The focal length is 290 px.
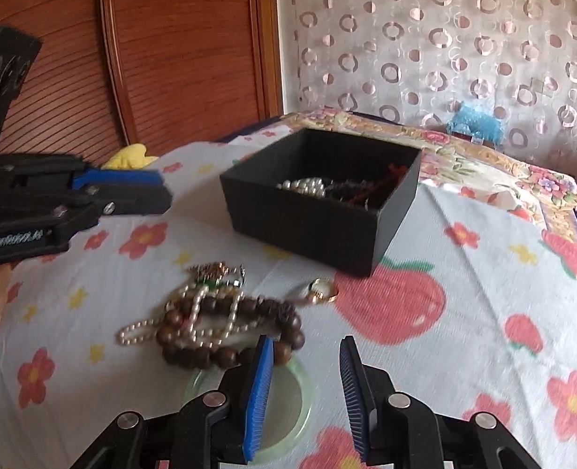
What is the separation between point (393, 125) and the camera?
1.283m

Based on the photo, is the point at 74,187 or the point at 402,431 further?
the point at 74,187

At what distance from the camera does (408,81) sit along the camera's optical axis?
1677mm

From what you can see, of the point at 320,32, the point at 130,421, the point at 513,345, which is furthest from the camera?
the point at 320,32

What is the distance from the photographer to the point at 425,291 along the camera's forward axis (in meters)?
0.181

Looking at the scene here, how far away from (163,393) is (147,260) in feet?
0.430

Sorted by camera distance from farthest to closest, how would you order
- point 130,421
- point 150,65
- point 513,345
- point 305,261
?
1. point 150,65
2. point 305,261
3. point 513,345
4. point 130,421

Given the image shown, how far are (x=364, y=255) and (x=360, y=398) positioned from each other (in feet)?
0.380

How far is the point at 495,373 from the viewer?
0.124m

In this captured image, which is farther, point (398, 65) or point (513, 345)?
point (398, 65)

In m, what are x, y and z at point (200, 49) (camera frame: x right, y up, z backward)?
(-0.349, 0.732, -0.921)

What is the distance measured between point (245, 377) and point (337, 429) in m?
0.071

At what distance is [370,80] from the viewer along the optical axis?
71.74 inches

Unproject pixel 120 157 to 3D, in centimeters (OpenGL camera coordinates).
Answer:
(-40.1, 19.6, -59.2)

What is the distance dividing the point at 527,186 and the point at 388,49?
52.96 inches

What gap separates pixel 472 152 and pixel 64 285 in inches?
53.91

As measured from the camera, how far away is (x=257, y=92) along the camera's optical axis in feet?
4.213

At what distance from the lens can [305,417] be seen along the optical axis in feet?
0.410

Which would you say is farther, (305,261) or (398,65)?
(398,65)

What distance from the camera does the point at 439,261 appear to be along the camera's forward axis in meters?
0.202

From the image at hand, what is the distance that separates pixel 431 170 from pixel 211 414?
41.83 inches

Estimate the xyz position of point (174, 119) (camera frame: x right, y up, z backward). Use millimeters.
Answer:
(-420, 437, -954)

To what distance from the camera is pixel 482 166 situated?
0.955 meters
